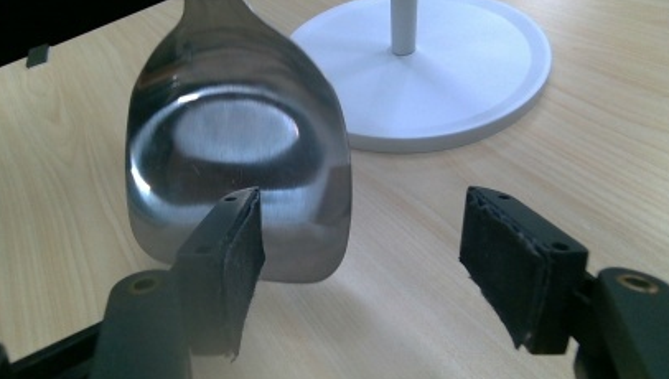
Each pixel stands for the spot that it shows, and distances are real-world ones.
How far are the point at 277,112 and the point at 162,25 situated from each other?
0.35 metres

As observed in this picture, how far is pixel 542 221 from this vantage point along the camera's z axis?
8.1 cm

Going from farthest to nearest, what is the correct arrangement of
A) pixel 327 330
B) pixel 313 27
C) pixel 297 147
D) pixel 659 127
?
pixel 313 27 > pixel 659 127 > pixel 327 330 > pixel 297 147

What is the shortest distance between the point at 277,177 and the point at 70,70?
36.4cm

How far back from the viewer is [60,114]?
0.31 metres

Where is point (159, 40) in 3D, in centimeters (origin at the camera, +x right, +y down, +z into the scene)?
(-18.8, -16.0, 38.0)

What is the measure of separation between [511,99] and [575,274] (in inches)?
7.33

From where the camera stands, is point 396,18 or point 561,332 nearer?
point 561,332

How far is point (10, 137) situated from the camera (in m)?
0.30

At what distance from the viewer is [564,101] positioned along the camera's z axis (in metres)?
0.24

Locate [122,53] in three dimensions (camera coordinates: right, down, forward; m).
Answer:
(-0.223, -0.143, 0.373)

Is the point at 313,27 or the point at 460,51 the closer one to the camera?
the point at 460,51

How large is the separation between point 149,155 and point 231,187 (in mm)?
36

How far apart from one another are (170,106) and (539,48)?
25.4 cm

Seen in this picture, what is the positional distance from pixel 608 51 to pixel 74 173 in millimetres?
400

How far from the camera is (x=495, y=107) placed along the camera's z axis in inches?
8.87

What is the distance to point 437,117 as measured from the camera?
228mm

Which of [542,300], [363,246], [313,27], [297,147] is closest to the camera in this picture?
[542,300]

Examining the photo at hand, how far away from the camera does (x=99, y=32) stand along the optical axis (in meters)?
0.42

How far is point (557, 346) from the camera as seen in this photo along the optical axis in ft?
0.24

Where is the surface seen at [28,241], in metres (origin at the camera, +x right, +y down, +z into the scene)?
(-0.191, 0.033, 0.220)

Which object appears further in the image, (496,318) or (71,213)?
(71,213)

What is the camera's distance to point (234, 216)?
8.3 cm
